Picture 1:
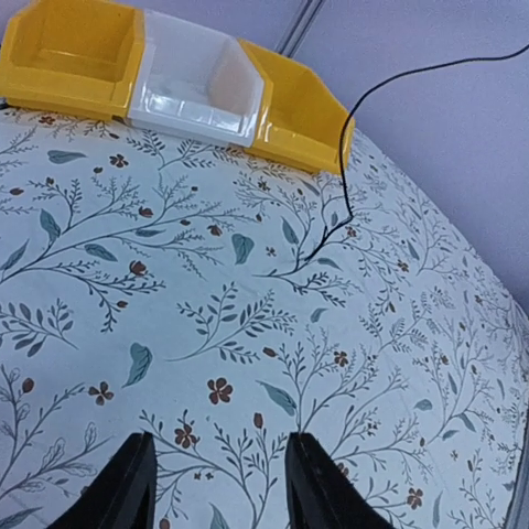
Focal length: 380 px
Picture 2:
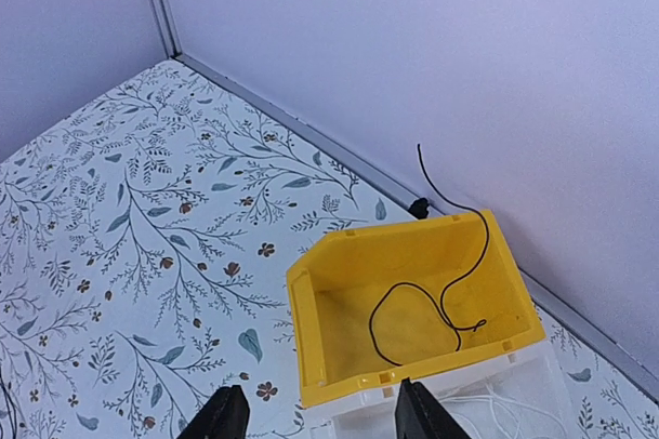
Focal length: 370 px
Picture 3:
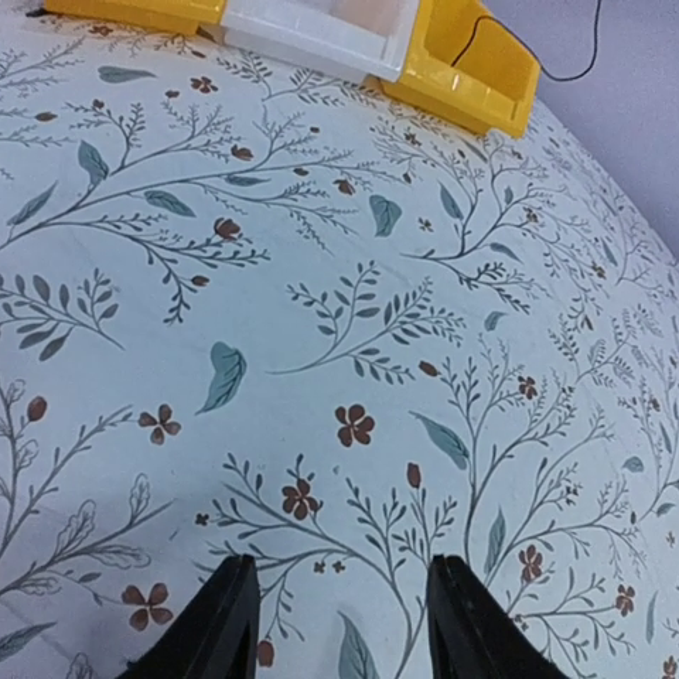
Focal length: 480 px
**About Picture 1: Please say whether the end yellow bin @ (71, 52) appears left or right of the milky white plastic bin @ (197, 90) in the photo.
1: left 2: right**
1

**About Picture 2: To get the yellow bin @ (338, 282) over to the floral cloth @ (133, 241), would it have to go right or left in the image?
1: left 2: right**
1

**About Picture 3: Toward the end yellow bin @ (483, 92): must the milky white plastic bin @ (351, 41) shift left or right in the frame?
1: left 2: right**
2

